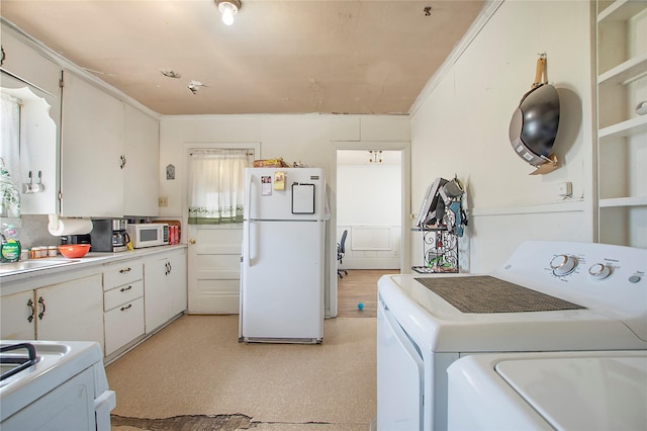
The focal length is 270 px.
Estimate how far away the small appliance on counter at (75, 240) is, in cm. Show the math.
Edges: (60, 239), (90, 239)
Physical span ≈ 27.0 cm
Span in the image = 90 - 60 = 30 px
Distance = focal length * physical span / span in the image = 270 * 27.0 / 30 = 243.0 cm
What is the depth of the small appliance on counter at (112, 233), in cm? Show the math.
Edges: (89, 235), (129, 235)
Physical span ≈ 35.0 cm
Span in the image = 129 - 89 = 40 px
Distance = focal length * physical span / span in the image = 270 * 35.0 / 40 = 236.2 cm
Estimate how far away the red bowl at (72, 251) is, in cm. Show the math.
Edges: (58, 250), (90, 249)
Physical span ≈ 24.2 cm
Span in the image = sqrt((90 - 58)^2 + (250 - 249)^2) = 32 px
Distance = focal length * physical span / span in the image = 270 * 24.2 / 32 = 204.2 cm
